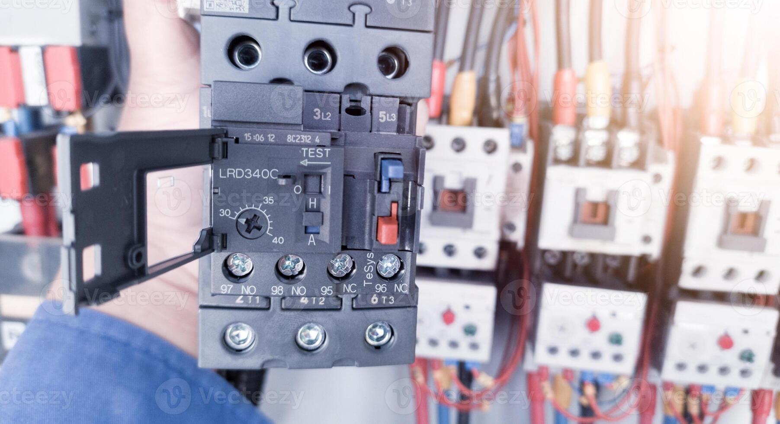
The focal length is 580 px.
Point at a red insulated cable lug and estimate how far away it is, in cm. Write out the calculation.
Location: (437, 89)
Edge pixels: (434, 117), (440, 61)
Size in the image = √((440 - 434)² + (117 - 61)²) = 56 px
Physical size ≈ 2.9 cm
Depth = focal length · physical size / size in the image = 580 · 2.9 / 56 = 30.0 cm
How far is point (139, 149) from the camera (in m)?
0.158
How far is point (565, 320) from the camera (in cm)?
31.5
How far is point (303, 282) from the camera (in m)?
0.195
